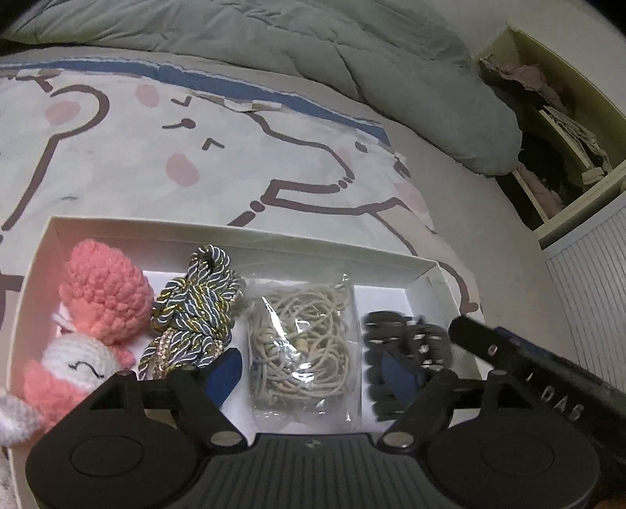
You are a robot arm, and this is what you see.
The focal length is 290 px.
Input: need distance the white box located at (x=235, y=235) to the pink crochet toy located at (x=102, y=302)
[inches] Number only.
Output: 3.5
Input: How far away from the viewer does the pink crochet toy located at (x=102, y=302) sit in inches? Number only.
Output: 4.4
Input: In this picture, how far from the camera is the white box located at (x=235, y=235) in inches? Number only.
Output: 6.8
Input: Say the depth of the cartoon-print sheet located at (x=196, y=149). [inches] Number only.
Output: 9.8
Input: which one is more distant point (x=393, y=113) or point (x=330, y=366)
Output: point (x=393, y=113)
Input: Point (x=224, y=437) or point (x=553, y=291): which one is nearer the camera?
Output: point (x=224, y=437)
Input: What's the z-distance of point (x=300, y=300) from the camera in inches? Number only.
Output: 6.3
